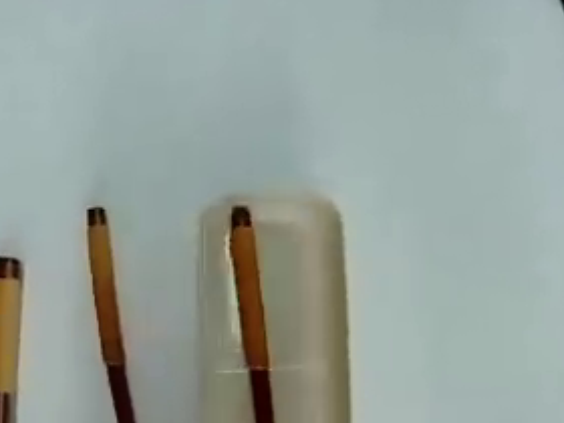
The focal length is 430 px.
Between the white desk at (434, 73) and the spot at pixel (391, 246), the one closer to the camera is the spot at pixel (391, 246).
The image puts the spot at pixel (236, 333) at a depth of 16 cm.
The spot at pixel (500, 339) lies at roughly 18 cm from the camera.
Looking through the camera, the spot at pixel (426, 254) is about 19 cm away.
In this image, the depth of the spot at pixel (329, 51) is roughly 22 cm.
Measured in 3D, the distance from the white desk at (434, 73) to the spot at pixel (530, 295) is 13 cm.
Seen from the camera, the spot at pixel (530, 295) lies at a depth of 19 cm.
The spot at pixel (49, 178) lies at roughly 17 cm from the camera.
